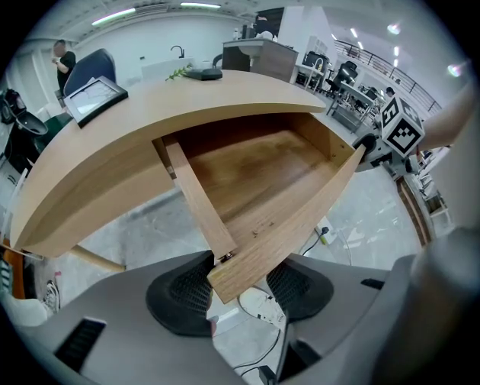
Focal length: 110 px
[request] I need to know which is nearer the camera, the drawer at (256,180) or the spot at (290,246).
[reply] the spot at (290,246)
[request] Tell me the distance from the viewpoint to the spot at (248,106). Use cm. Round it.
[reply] 11 centimeters
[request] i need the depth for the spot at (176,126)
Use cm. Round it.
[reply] 9 centimeters
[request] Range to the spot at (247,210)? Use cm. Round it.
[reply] 13 centimeters
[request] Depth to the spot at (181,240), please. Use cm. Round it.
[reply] 42 centimeters
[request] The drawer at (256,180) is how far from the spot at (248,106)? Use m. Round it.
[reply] 0.09 meters
